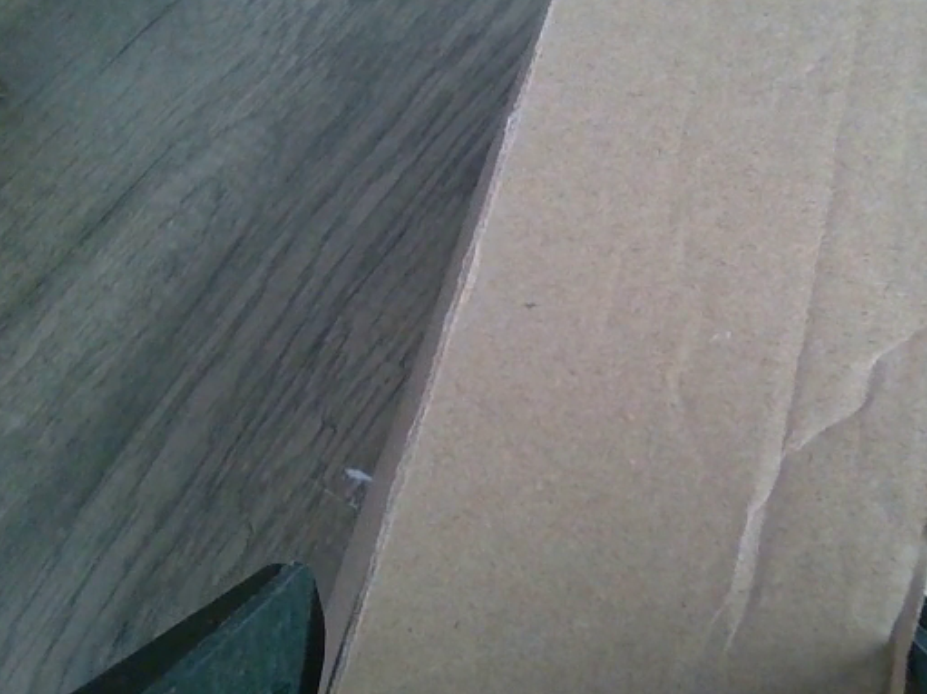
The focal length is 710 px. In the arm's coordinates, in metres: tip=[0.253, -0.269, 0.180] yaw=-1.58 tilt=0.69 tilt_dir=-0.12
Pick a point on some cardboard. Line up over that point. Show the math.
Cardboard: pixel (643, 557)
Where the gripper would land: (568, 603)
Offset right in the image ~ 0.006 m
Offset up in the image ~ 0.007 m
Image right, in the arm's axes = (cos(yaw), sin(yaw)) = (cos(-1.58), sin(-1.58)) = (-0.009, -1.000)
Image up, in the arm's axes = (-sin(yaw), cos(yaw)) = (1.000, -0.009)
Move = offset right * image right + offset up * image up = 0.006 * (-0.009, -1.000) + 0.007 * (1.000, -0.009) = (0.007, -0.006) m
Target = tip + move = (0.253, -0.269) + (0.007, -0.006) = (0.260, -0.275) m
Length of the move = sqrt(0.007**2 + (-0.006)**2) = 0.009 m
Lined up already (within 0.02 m)? 0.009 < 0.02, so yes
